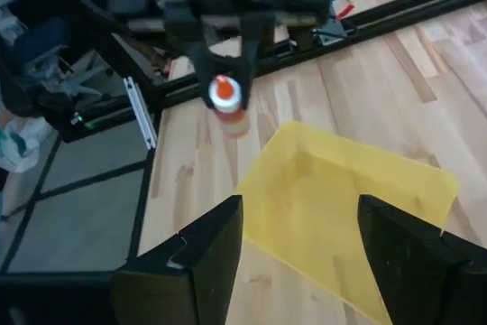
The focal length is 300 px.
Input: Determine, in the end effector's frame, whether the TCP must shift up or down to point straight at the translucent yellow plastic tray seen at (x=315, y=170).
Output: Shift down.
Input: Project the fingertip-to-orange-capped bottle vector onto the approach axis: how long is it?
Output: Close to 0.162 m.
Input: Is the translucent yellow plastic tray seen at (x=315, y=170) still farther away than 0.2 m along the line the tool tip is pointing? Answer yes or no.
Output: yes
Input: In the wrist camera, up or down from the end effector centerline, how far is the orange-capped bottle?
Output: Target offset 0.026 m up.
